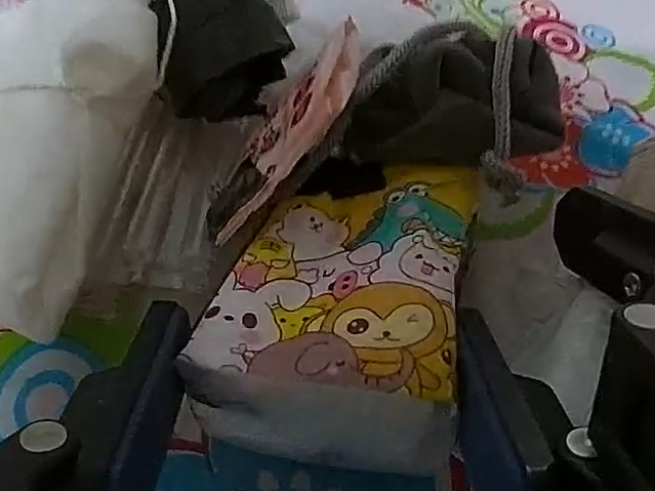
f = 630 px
To get to the white cloth @ (15, 190), what vertical direction in the photo does the cartoon-printed pouch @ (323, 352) need to move in?
A) up B) down
=> A) up
left or right: which way must the white cloth @ (15, 190) shift to be centred horizontally in the frame?
A) right B) left
=> A) right
To put the cartoon-printed pouch where the white cloth @ (15, 190) is, should it go right or left in the photo?
A) left B) right
=> A) left
